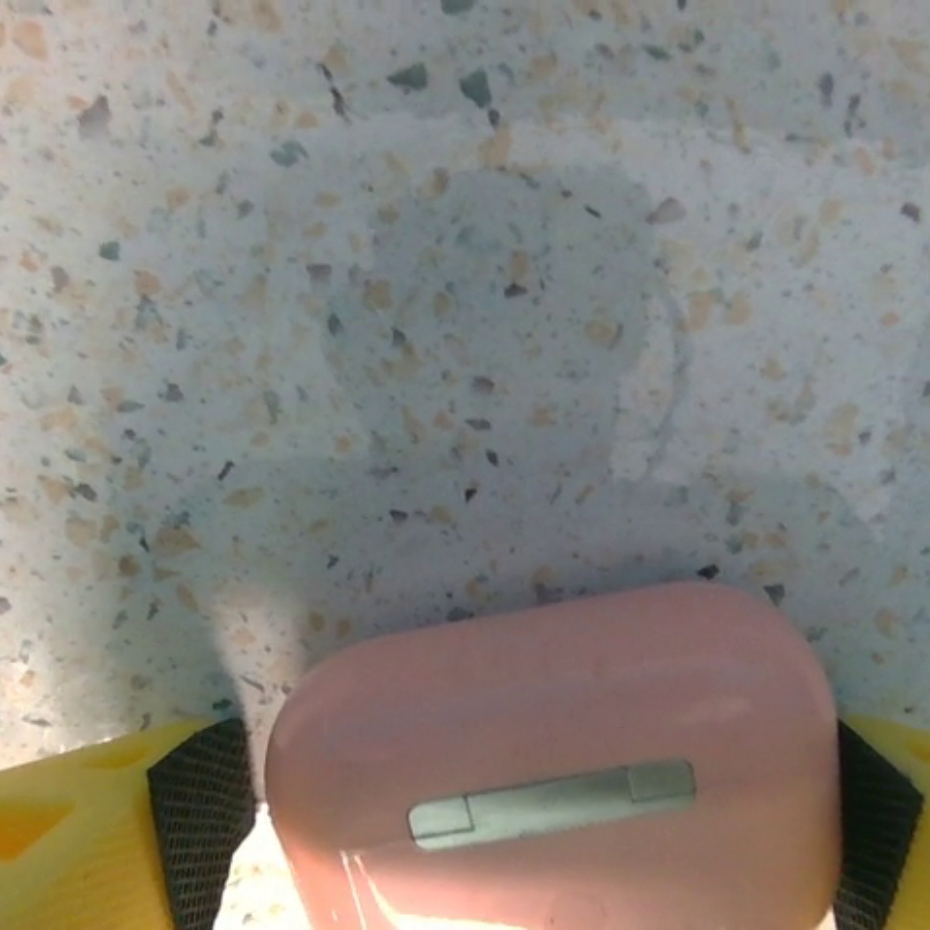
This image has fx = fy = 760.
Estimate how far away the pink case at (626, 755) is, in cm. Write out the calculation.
Real size ≈ 5.7 cm
Edges: (268, 755), (837, 755)
Size in pixels = 837 - 268 = 569 px
Distance from the camera = focal length · real size / size in pixels = 760 · 5.7 / 569 = 7.6 cm
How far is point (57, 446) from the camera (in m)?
0.084
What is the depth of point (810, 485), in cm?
8.6
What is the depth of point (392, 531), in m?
0.087
